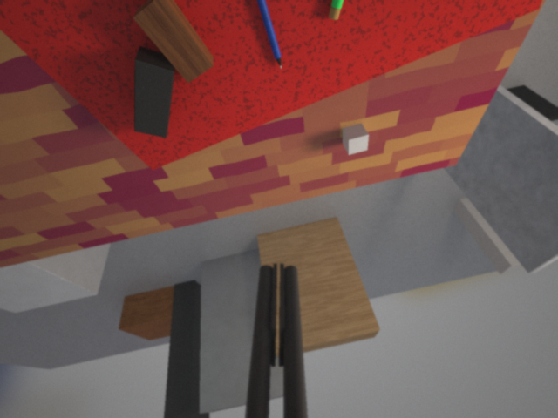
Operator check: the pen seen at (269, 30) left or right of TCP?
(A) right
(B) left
B

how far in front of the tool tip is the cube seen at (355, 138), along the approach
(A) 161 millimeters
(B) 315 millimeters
B

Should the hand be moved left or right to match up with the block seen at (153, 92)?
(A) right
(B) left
B

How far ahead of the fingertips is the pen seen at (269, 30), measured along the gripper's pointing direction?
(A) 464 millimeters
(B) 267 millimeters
B

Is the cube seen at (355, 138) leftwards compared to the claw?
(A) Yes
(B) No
B

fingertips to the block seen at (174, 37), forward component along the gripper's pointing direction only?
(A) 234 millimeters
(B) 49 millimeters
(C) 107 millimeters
A

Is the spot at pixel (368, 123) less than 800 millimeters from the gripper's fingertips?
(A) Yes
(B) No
A

